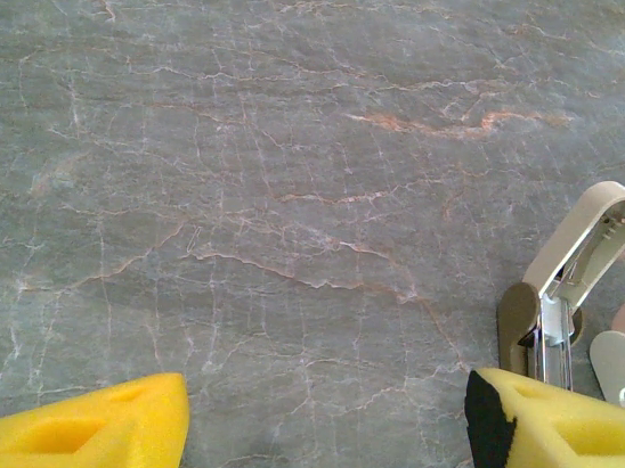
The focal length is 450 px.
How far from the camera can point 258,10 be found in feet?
0.845

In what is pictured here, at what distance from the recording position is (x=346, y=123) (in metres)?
0.239

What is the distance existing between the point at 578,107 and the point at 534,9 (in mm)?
108

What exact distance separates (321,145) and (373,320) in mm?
92

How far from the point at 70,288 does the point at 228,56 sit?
14.1 centimetres

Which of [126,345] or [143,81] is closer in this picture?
[126,345]

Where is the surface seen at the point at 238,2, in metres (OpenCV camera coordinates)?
(-0.042, -0.133, 0.255)

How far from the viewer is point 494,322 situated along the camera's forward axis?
0.212 meters

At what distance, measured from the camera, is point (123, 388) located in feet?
0.278

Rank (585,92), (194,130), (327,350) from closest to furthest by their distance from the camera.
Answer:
(327,350), (194,130), (585,92)

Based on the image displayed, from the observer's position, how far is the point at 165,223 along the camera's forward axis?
0.596 feet

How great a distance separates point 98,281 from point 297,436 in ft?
0.298

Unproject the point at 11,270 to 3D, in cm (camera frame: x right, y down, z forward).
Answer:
(-10.4, 1.3, 15.6)

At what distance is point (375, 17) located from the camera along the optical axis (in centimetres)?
29.2

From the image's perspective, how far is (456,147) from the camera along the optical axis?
0.260 metres

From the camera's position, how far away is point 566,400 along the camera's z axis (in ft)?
0.244

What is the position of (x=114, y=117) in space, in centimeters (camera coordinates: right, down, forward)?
(-8.6, -5.1, 19.6)

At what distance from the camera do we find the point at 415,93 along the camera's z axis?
0.270 m

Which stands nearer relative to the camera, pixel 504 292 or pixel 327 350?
pixel 327 350

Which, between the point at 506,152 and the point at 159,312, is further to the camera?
the point at 506,152

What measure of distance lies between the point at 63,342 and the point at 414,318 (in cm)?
13.7

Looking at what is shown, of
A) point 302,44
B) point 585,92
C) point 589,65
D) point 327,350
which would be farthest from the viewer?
point 589,65

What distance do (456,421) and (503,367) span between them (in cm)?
3.5
